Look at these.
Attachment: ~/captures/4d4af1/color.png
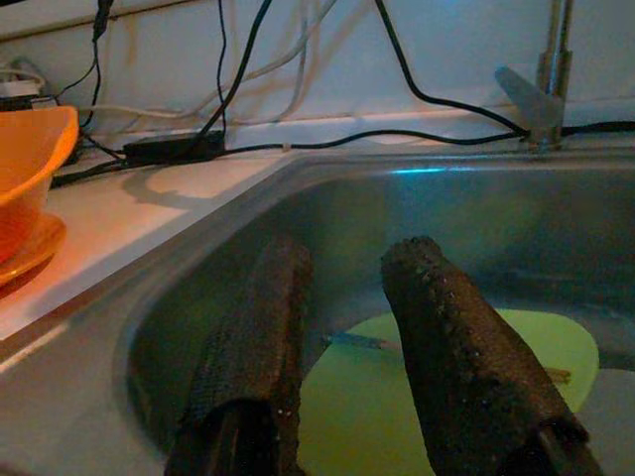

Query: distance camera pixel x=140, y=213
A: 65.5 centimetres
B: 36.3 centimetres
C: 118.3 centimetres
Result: B
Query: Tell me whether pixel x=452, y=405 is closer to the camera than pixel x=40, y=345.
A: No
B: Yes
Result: B
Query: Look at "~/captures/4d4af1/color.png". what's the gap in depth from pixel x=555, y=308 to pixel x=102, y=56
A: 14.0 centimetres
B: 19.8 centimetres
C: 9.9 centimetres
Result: B
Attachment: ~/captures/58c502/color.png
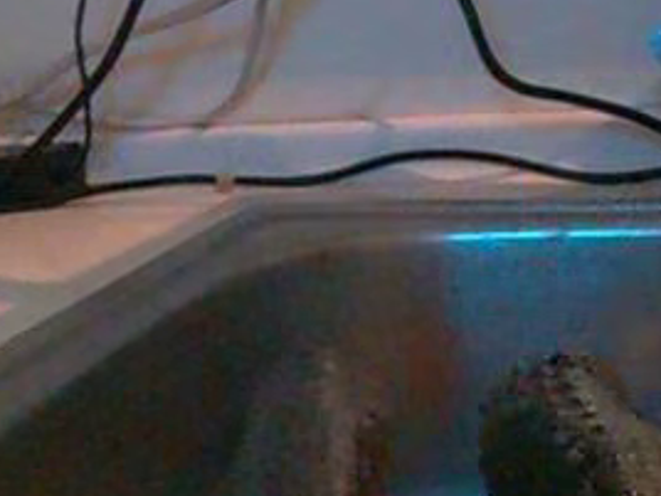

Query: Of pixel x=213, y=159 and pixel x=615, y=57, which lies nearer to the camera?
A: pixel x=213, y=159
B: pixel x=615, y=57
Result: B
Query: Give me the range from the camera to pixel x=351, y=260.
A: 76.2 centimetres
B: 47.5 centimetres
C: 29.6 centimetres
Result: B
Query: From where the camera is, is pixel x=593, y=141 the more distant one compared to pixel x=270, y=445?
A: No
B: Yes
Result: B
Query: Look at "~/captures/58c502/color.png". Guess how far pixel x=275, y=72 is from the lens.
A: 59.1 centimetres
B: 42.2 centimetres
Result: A
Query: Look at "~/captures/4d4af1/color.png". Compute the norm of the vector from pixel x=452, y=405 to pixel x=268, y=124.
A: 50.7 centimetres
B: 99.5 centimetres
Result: A
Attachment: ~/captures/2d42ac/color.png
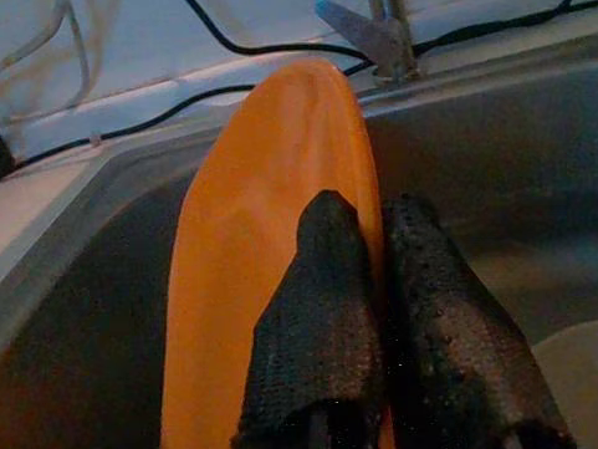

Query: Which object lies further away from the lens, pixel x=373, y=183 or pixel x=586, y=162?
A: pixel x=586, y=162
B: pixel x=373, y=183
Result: A
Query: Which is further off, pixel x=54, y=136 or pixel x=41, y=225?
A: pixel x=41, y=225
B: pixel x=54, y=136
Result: B
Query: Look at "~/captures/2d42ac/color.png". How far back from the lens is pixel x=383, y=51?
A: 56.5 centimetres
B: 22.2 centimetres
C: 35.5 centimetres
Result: C
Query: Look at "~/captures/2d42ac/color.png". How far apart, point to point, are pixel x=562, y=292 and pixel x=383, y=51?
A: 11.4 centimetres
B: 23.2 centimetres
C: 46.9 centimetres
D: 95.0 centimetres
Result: B
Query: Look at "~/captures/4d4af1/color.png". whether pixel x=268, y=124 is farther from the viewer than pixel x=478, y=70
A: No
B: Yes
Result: B
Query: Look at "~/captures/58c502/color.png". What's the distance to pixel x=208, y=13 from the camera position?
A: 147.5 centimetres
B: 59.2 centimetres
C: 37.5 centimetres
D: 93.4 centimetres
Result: B
